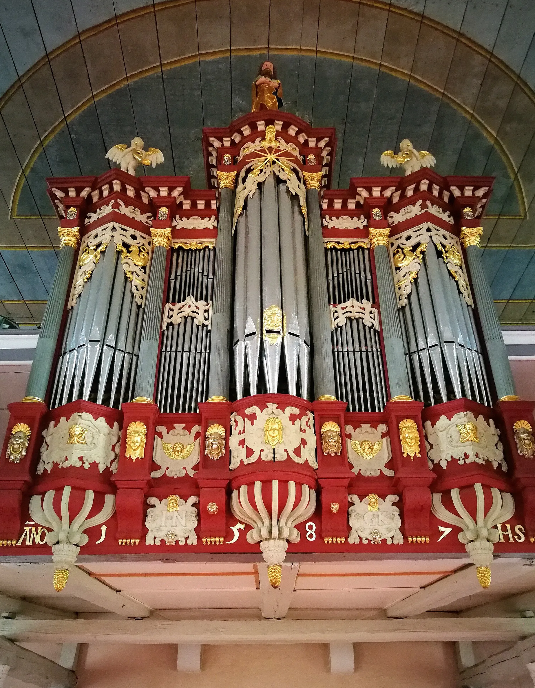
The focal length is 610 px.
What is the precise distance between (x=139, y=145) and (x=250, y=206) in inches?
62.4

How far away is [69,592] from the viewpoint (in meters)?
5.72

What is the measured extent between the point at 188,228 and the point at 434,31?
4531mm

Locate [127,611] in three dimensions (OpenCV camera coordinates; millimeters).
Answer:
(-1483, 2832, 6478)

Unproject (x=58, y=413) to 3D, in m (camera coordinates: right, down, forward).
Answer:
(-1.57, 0.52, 4.61)

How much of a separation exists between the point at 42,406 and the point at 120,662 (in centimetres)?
427

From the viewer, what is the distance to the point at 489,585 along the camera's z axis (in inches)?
208

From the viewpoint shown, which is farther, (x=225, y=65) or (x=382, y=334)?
(x=225, y=65)

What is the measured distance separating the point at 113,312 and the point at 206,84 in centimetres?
453

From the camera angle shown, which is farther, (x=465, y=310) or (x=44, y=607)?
(x=44, y=607)

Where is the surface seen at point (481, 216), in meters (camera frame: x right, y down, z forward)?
(2.20, -1.31, 6.26)

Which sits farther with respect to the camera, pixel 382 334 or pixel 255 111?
pixel 255 111

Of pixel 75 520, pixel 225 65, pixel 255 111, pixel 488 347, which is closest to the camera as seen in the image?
pixel 75 520

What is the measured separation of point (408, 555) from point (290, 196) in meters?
3.49

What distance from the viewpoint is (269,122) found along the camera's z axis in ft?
20.8

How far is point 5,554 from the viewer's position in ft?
13.9

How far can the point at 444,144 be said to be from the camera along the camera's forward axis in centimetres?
890

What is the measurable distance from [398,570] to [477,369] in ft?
5.78

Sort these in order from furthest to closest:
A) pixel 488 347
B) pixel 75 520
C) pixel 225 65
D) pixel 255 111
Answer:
pixel 225 65 > pixel 255 111 > pixel 488 347 > pixel 75 520

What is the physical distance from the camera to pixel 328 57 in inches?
325

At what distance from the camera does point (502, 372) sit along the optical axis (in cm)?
495

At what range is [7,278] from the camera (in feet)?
32.4

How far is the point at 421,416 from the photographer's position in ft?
15.3
